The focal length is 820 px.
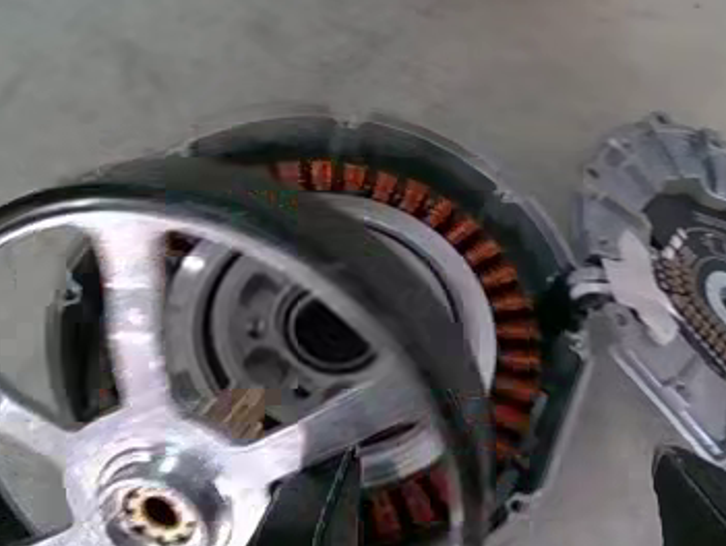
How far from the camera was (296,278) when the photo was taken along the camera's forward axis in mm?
96

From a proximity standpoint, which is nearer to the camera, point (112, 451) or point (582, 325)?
point (112, 451)

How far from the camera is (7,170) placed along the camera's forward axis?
0.605 ft

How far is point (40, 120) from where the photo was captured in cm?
19.3

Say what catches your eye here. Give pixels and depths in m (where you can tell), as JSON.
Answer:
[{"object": "motor housing", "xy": [480, 334]}, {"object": "polished metal spoked rotor", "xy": [164, 482], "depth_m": 0.098}]

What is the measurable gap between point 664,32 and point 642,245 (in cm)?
10.3

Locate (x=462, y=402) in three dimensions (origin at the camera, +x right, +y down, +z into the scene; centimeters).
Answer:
(1.1, 1.4, 9.0)

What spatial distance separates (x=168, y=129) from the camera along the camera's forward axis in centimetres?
19.7

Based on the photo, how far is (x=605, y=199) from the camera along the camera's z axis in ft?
0.57

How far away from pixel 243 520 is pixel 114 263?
0.105 feet

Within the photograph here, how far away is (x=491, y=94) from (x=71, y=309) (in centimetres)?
12.7

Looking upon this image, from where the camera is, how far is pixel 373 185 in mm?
169

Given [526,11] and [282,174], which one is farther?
[526,11]

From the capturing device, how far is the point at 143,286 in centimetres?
9.0

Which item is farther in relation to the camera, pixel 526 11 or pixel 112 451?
pixel 526 11

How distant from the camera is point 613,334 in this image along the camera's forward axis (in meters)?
0.15

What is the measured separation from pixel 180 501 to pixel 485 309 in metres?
0.08

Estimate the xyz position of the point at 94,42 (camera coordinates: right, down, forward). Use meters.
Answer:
(-0.064, -0.055, 0.208)
